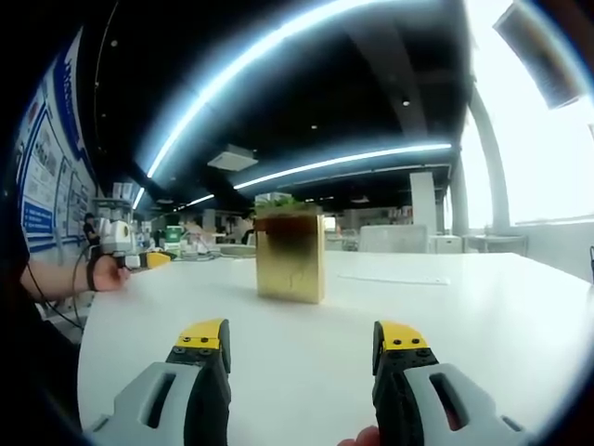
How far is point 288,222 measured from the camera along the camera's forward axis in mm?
346

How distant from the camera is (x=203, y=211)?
5.136 m

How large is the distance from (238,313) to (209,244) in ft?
4.529

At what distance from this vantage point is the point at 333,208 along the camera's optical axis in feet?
17.374

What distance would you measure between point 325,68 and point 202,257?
8.010 ft

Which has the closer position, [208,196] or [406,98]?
[406,98]

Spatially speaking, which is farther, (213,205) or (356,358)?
(213,205)

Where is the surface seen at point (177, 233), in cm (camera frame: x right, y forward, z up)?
(-60.3, 78.2, -1.9)

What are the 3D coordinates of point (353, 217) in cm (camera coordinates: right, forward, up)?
(126.3, 521.8, 31.7)

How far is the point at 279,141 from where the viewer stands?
352.2cm

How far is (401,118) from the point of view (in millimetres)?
2644

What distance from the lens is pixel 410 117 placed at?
8.440 ft

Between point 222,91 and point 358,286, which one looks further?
point 222,91

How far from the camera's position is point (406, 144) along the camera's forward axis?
11.220 feet

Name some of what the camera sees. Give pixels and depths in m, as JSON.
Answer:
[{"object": "white table", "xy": [464, 316], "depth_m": 0.188}, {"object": "mask box", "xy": [290, 258], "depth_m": 0.345}, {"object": "flat white sheet", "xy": [392, 280], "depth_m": 0.450}]

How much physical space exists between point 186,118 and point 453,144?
16.940 feet

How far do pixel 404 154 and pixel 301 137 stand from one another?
7.902 ft

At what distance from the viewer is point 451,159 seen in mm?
3752
